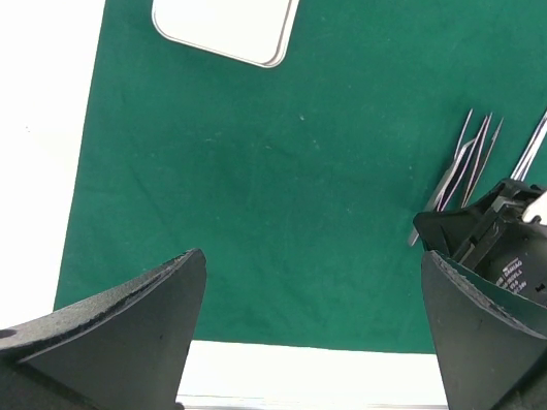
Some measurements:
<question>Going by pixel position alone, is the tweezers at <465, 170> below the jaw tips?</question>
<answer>no</answer>
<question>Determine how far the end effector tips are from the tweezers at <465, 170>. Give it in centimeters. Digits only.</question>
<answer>30.3</answer>
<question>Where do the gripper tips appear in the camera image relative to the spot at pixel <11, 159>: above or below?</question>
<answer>below</answer>
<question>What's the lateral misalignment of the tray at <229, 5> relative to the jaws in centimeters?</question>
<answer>left by 6.8</answer>
